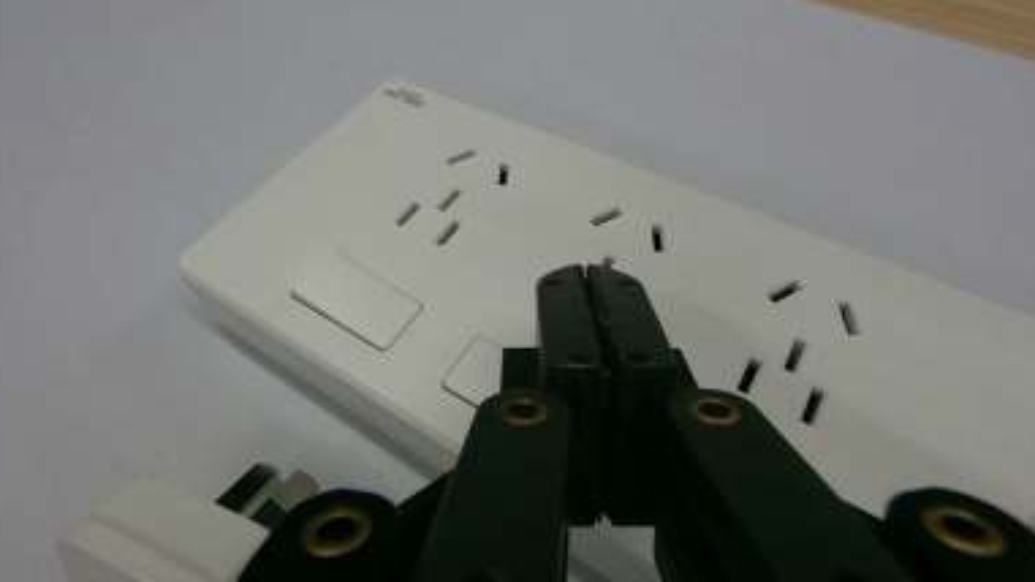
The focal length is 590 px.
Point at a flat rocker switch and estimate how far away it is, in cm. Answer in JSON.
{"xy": [357, 303], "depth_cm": 13.1}
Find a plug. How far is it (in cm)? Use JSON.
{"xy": [164, 545], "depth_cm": 9.4}
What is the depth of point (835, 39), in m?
0.22
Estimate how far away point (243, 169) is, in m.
0.20
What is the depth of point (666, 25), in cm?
23.4
